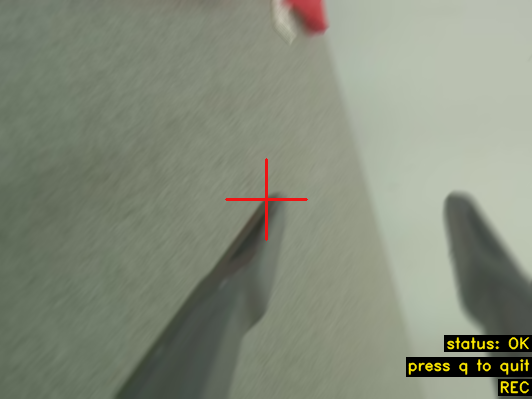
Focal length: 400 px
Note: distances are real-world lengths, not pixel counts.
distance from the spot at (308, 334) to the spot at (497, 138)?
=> The spot at (308, 334) and the spot at (497, 138) sit about 0.483 m from each other.
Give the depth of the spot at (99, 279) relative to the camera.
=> Along the camera's viewing axis, the spot at (99, 279) is 0.154 m out.
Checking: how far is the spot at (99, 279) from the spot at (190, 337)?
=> A string stretched from the spot at (99, 279) to the spot at (190, 337) would measure 0.093 m.
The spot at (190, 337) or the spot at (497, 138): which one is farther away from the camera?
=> Comparing how far the spot at (190, 337) and the spot at (497, 138) are from the camera, the farther is the spot at (497, 138).
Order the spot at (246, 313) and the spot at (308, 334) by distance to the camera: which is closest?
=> In the depth comparison of the spot at (246, 313) and the spot at (308, 334), the closer one is the spot at (246, 313).
